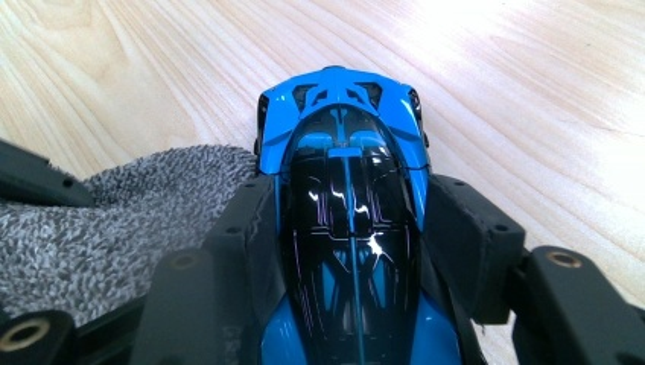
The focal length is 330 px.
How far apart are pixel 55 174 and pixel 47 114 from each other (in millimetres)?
87

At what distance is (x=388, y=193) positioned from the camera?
0.302ft

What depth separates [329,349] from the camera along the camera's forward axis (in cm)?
7.7

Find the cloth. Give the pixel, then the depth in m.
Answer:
(114, 221), 0.112 m

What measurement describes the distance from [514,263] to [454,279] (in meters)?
0.015

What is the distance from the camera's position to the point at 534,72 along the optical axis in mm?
170

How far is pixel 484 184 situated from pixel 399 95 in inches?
2.07

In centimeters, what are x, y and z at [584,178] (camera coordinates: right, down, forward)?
(11.1, -0.1, 13.9)

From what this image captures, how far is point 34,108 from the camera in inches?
6.81

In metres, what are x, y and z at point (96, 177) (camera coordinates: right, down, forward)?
(-0.085, -0.002, 0.125)

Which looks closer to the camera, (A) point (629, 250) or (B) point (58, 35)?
(A) point (629, 250)

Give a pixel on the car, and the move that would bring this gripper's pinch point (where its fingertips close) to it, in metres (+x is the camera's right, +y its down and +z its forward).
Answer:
(343,137), offset (-0.002, -0.022, 0.002)

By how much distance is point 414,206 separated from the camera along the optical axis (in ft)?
0.311

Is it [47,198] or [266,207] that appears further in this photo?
[47,198]

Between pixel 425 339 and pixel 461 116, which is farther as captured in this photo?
pixel 461 116

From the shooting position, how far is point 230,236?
64 millimetres

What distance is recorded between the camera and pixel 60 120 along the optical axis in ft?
0.552

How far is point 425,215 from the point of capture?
0.089 metres

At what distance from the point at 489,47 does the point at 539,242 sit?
111 millimetres
